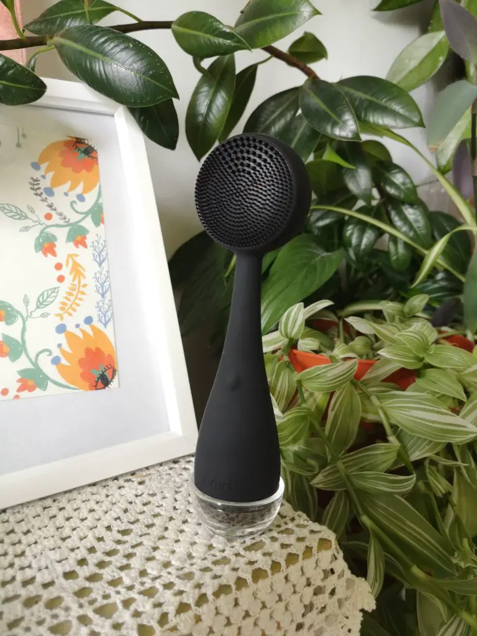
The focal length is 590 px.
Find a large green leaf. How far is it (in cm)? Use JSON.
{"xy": [115, 65], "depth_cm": 34.1}
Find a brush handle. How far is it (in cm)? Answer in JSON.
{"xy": [240, 405], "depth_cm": 26.7}
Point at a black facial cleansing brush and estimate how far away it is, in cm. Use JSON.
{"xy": [249, 228], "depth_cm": 26.2}
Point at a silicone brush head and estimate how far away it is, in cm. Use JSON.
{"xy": [253, 194], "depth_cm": 25.8}
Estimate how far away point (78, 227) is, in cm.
36.5
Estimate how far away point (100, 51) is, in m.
0.343
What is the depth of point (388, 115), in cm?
42.1
